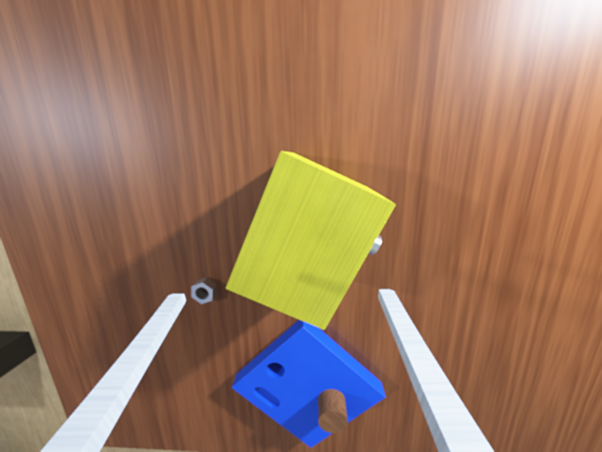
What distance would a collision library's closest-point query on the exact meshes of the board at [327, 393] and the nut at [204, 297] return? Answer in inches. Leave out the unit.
3
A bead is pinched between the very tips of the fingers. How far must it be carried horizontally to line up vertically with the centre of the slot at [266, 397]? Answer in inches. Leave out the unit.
7
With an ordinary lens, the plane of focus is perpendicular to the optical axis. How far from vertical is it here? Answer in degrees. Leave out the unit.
74
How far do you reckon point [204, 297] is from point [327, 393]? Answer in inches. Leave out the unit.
6
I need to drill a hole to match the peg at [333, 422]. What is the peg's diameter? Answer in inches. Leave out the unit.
1
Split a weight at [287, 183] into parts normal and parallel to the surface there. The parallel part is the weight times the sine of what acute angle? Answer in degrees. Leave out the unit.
0
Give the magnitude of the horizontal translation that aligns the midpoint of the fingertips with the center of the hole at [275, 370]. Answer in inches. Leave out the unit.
6
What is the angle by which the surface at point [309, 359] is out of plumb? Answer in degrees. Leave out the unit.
90
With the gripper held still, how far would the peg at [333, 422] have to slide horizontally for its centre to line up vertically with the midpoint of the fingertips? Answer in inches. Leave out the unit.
7
